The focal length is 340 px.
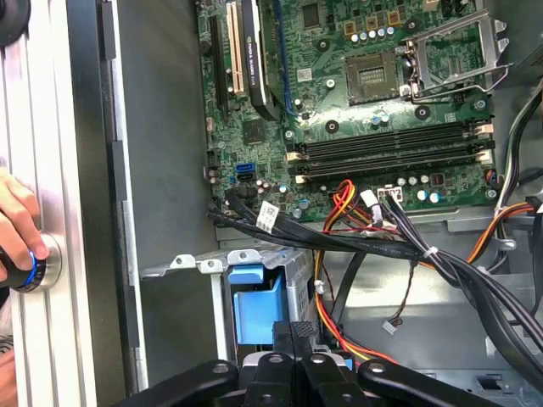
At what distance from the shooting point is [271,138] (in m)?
0.31

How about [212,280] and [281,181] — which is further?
[281,181]

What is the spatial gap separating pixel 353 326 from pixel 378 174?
14.0 centimetres

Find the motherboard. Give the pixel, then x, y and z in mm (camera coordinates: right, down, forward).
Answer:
(373,85), at (90, -105, 288)

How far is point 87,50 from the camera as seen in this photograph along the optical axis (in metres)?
0.17

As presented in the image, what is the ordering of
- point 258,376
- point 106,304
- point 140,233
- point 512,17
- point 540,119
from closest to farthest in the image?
point 258,376 < point 106,304 < point 140,233 < point 512,17 < point 540,119

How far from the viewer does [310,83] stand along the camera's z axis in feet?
0.99

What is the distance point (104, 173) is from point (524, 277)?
0.873 ft

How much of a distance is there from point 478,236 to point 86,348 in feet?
1.38

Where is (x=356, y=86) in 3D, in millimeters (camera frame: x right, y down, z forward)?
(76, -105, 292)

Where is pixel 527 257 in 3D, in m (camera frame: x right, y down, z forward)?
(0.181, 0.035, 0.234)

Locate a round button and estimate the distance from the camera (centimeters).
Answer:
[38,267], 37.2 centimeters

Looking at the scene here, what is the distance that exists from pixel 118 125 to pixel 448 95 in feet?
0.82

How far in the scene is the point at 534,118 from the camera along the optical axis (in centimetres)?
26.2

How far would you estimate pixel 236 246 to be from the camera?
13.14 inches

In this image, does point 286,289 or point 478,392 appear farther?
point 478,392

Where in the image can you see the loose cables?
(356, 242)

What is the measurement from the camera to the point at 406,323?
0.970 feet

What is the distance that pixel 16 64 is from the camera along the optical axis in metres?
0.41

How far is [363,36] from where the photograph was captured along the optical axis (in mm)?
285
